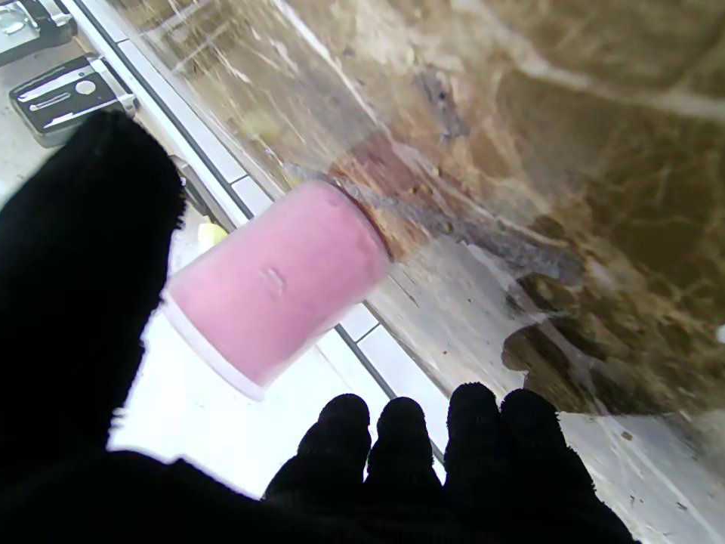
the pink container width - 5.5 centimeters
camera range to the pink container - 15.3 centimeters
the pink container tip-to-tip length - 8.3 centimeters
